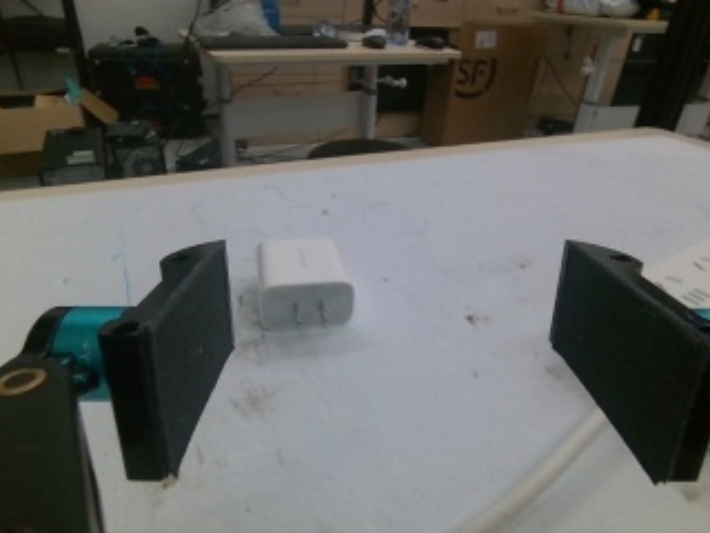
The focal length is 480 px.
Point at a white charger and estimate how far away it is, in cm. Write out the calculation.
Position in the image: (307, 289)
Endpoints: (261, 285), (349, 280)
Span in the image = sqrt((349 - 261)^2 + (285 - 280)^2) = 88 px
Real span: about 4.3 cm
Depth = focal length * real span / span in the image = 480 * 4.3 / 88 = 23.5 cm
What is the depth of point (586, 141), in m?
0.59
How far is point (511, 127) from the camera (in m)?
2.85
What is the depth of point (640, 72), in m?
2.25
